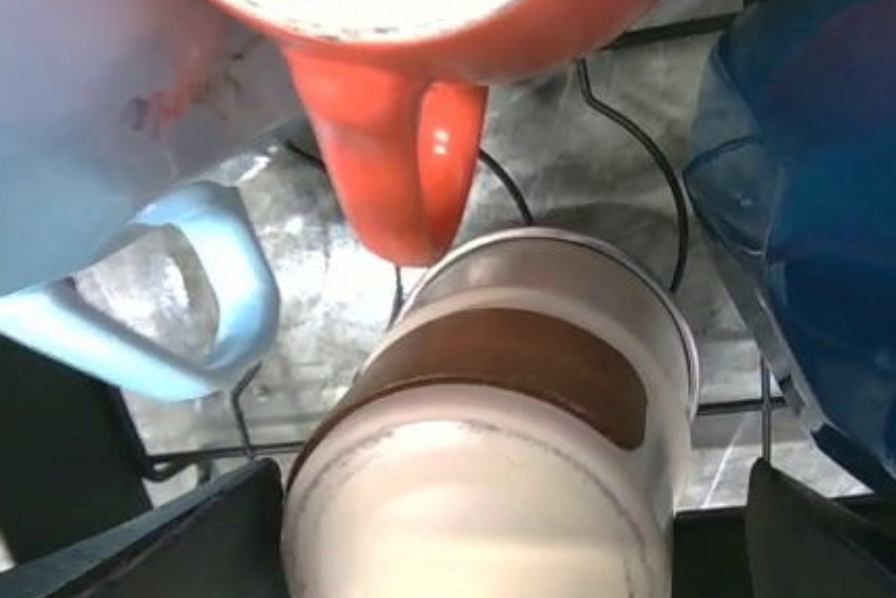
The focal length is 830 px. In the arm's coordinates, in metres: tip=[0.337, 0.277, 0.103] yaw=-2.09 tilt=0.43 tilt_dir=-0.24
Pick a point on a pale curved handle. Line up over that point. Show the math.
Pale curved handle: pixel (49, 319)
Where the gripper would land: (509, 485)
Offset right in the image ≈ -0.068 m
Offset up in the image ≈ 0.036 m
Image right, in the arm's axes = (cos(yaw), sin(yaw)) = (cos(-2.09), sin(-2.09)) = (-0.496, -0.868)
Image up, in the arm's axes = (-sin(yaw), cos(yaw)) = (0.868, -0.496)
Move = offset right · image right + offset up · image up = -0.068 · (-0.496, -0.868) + 0.036 · (0.868, -0.496) = (0.065, 0.041) m
New position = tip + move = (0.337, 0.277) + (0.065, 0.041) = (0.402, 0.318) m
Distance to move = √(0.065² + 0.041²) = 0.077 m
Lined up before moving (within 0.02 m)? 0.077 ≥ 0.02, so no
